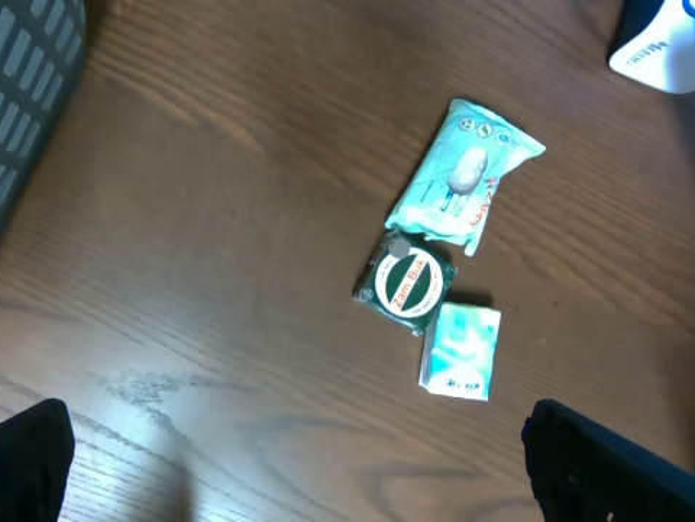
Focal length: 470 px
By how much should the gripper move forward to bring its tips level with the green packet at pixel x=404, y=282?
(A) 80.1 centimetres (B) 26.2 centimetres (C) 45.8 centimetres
(B) 26.2 centimetres

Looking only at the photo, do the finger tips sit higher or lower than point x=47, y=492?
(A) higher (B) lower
(A) higher

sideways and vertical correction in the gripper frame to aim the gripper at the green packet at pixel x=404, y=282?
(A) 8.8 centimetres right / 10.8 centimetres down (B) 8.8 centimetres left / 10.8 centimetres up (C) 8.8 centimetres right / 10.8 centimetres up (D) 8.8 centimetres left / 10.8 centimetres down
(A) 8.8 centimetres right / 10.8 centimetres down

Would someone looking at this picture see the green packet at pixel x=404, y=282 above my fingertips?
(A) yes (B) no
(A) yes

